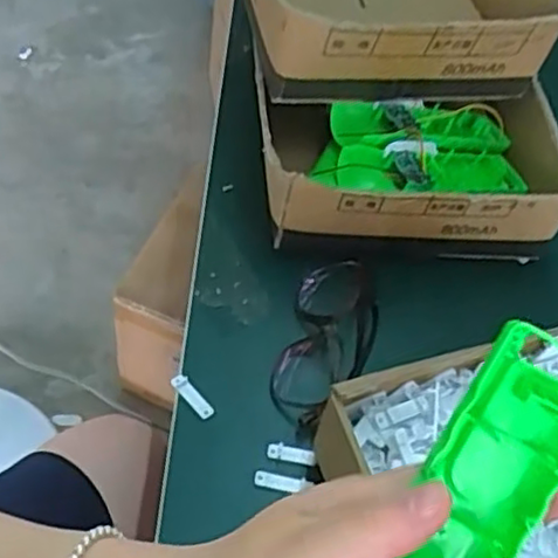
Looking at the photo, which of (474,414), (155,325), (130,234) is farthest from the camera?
(130,234)

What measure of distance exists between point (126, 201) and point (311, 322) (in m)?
1.06

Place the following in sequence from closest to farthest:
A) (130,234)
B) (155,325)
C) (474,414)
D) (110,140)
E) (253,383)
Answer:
1. (474,414)
2. (253,383)
3. (155,325)
4. (130,234)
5. (110,140)

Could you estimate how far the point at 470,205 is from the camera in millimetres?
543

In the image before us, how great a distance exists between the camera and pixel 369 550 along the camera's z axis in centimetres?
24.5

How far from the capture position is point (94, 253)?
1471 mm

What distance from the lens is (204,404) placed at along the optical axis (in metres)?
0.51

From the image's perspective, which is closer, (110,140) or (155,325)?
(155,325)

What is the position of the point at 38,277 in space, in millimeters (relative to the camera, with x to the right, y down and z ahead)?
(-468, -3, 1455)

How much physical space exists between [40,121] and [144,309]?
876mm

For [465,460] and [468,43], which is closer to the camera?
[465,460]

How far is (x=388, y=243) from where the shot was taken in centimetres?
57.3

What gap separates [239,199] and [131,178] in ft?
3.37

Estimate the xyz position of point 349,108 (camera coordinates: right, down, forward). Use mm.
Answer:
(52, -129, 595)

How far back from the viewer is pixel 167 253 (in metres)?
1.16

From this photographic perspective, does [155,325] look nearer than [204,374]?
No

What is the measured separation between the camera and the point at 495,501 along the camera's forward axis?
0.27 metres

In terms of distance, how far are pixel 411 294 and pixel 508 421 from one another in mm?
309

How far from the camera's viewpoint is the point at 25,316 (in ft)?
4.68

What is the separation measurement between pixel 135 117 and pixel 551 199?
130.6 centimetres

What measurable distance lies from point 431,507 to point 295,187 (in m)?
0.32

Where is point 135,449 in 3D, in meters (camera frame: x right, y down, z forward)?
(-0.135, 0.161, 0.705)

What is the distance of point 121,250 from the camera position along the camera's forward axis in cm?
147.0
